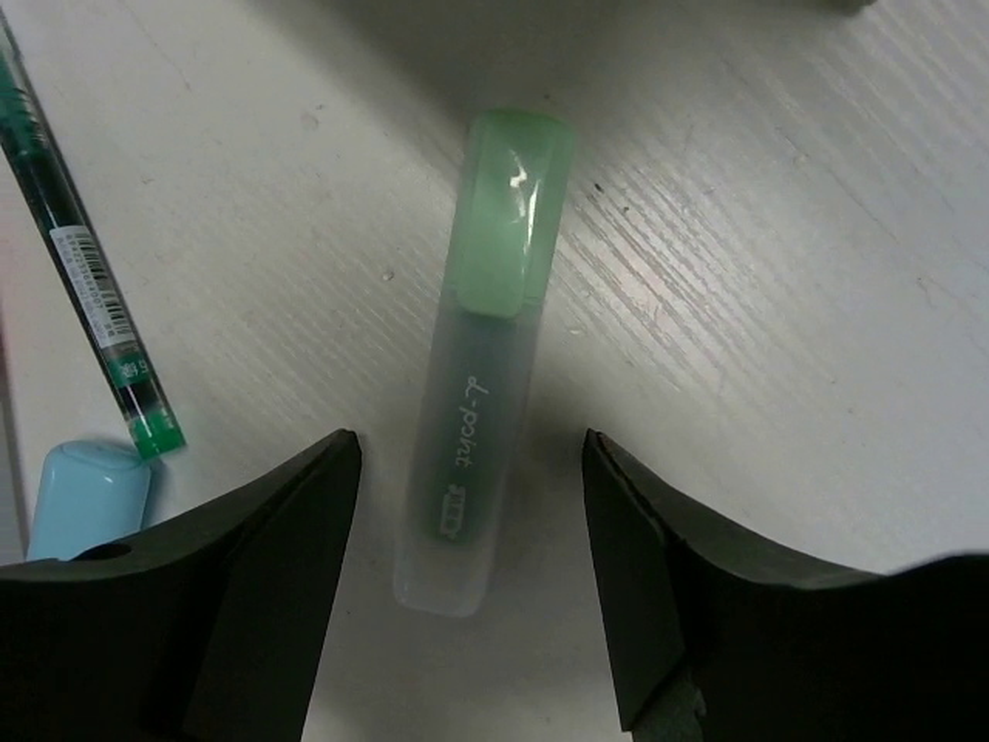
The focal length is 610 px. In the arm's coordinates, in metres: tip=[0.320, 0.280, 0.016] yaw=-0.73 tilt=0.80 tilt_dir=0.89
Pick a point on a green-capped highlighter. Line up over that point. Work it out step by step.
Green-capped highlighter: pixel (519, 153)
Where the gripper would land: (469, 447)
Offset right in the picture: about 0.012 m
Offset up in the picture: about 0.071 m
Picture right, in the arm's axes = (cos(yaw), sin(yaw)) = (cos(-0.73), sin(-0.73)) = (0.745, -0.667)
Picture up, in the arm's axes = (-sin(yaw), cos(yaw)) = (0.667, 0.745)
Move = offset right * picture right + offset up * picture up = 0.012 * (0.745, -0.667) + 0.071 * (0.667, 0.745) = (0.056, 0.045) m
New position = tip + move = (0.320, 0.280) + (0.056, 0.045) = (0.376, 0.325) m
Distance to move = sqrt(0.056^2 + 0.045^2) = 0.072 m
Lined up to begin with (within 0.02 m)? 0.072 >= 0.02, so no
